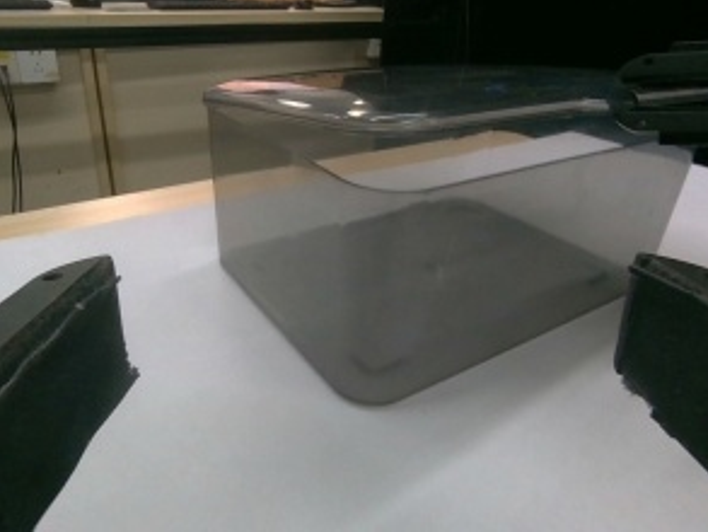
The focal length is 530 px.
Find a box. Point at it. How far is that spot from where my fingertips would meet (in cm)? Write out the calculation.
Where the fingertips would meet: pixel (359, 277), depth ≈ 11.4 cm
Box: pixel (443, 199), depth ≈ 18.4 cm
Forward = object depth - fingertip depth = 18.4 - 11.4 = 7.0 cm
Right of the fingertips ≈ 3.5 cm
Down from the fingertips ≈ -2.3 cm
Distance = √(forward² + right² + down²) = √(7.0² + 3.5² + (-2.3)²) = 8.2 cm
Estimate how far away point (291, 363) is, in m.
0.245
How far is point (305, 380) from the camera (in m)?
0.235
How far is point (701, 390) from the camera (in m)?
0.074
